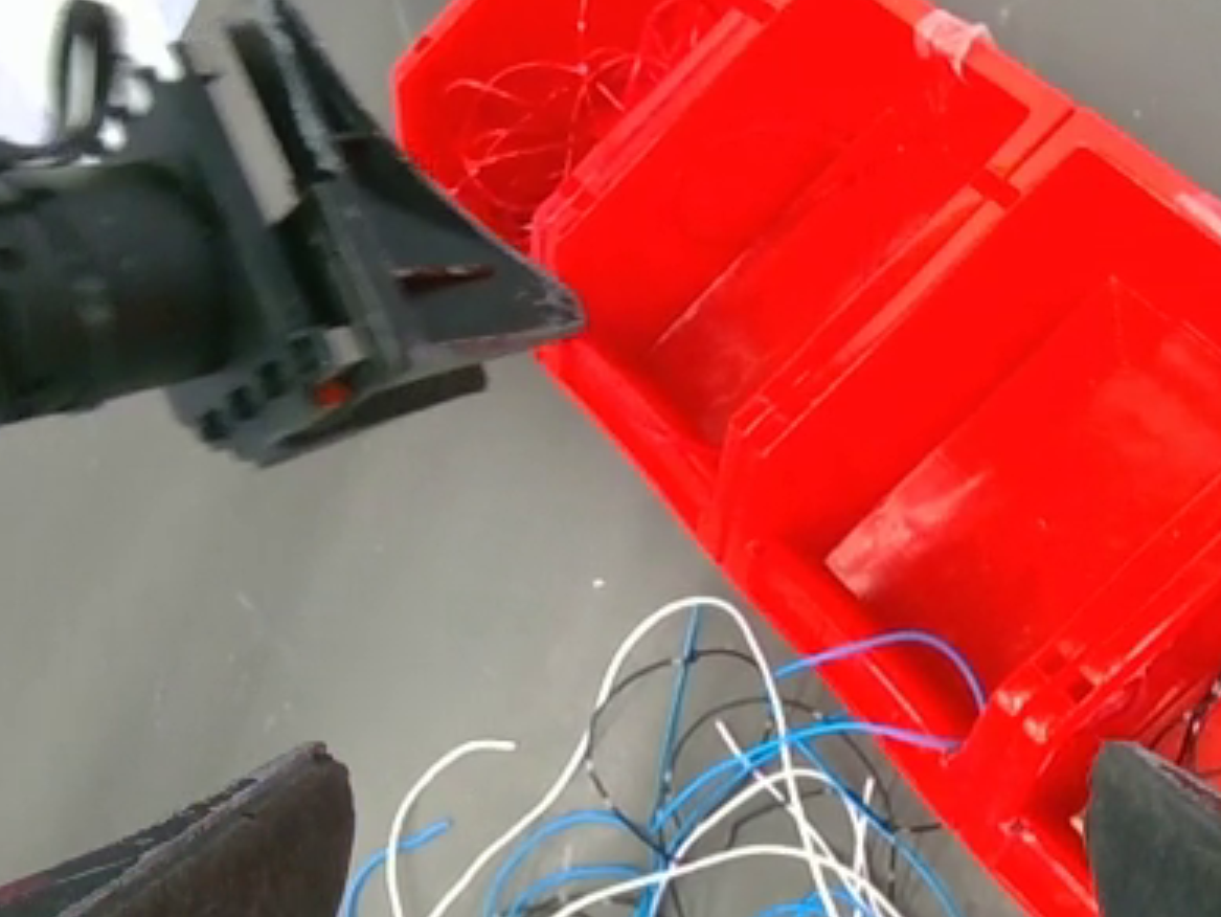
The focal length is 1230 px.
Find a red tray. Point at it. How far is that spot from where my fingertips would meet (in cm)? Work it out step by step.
Where the fingertips would meet: pixel (716, 768), depth ~ 14.9 cm
Red tray: pixel (946, 362), depth ~ 40.1 cm
Forward = object depth - fingertip depth = 40.1 - 14.9 = 25.2 cm
Right of the fingertips ~ 6.9 cm
Down from the fingertips ~ -9.8 cm
Straight-line distance = sqrt(forward**2 + right**2 + down**2) = sqrt(25.2**2 + 6.9**2 + (-9.8)**2) = 27.9 cm
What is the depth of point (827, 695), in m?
0.432
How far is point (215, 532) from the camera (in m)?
0.575
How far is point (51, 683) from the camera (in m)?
0.594
